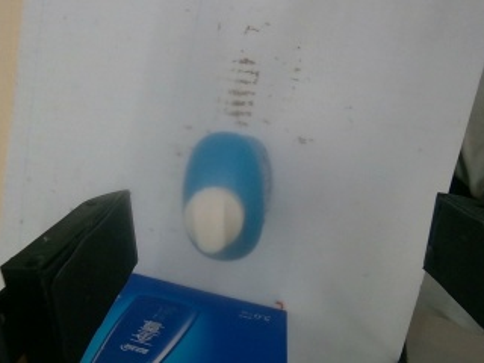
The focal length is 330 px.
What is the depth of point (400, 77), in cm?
33.9
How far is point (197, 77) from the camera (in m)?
0.36
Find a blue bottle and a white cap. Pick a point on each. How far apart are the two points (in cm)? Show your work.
Blue bottle: pixel (227, 179), depth ≈ 19.3 cm
White cap: pixel (214, 210), depth ≈ 17.7 cm
Offset in the image plane ≈ 1.8 cm
Depth offset = 19.3 - 17.7 = 1.6 cm
Total distance = sqrt(offset in the image plane^2 + depth offset^2) = sqrt(1.8^2 + 1.6^2) = 2.4 cm
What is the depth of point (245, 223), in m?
0.19
